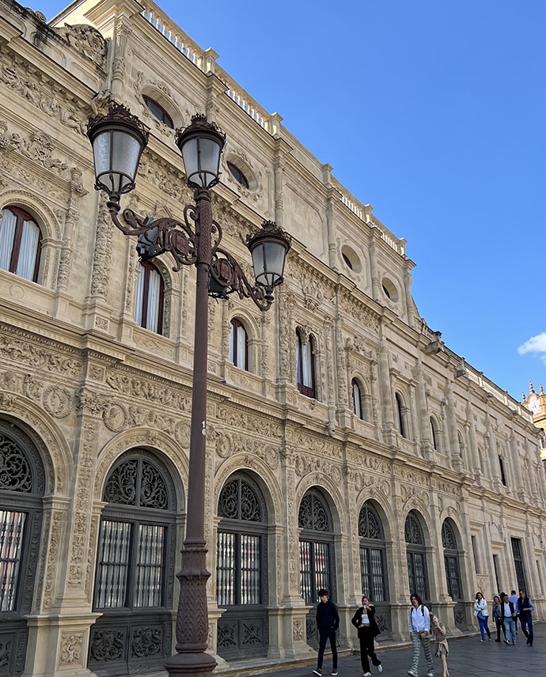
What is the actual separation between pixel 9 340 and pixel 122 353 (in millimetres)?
2083

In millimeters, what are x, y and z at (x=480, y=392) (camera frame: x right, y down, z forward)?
(10172, 2655, 30368)

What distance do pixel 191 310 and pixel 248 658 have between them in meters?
7.47

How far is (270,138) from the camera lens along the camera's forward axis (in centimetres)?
1872

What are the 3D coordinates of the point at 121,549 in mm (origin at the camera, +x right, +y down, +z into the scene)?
(-2701, 3758, 10982)

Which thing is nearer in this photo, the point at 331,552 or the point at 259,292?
the point at 259,292

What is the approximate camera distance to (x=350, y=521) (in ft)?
55.9

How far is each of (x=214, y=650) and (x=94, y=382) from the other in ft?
18.8

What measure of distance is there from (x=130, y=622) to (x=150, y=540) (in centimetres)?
144

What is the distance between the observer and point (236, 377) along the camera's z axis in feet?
47.6

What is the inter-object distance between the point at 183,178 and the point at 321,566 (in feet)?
34.0

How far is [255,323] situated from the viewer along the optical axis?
15794 mm

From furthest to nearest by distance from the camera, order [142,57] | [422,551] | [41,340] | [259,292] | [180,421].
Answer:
[422,551], [142,57], [180,421], [41,340], [259,292]

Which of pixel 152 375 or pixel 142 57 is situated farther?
pixel 142 57

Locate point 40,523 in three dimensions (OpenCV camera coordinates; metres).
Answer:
(-3.71, 2.95, 9.83)

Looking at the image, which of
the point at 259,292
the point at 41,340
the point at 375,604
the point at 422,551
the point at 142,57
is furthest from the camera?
the point at 422,551

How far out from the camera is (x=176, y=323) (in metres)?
13.2

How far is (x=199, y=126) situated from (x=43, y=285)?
17.7 ft

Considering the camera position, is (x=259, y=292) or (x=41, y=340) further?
(x=41, y=340)

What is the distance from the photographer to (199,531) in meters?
5.22

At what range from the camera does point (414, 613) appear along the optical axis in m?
11.7

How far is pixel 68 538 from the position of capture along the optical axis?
385 inches

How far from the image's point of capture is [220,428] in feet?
44.1
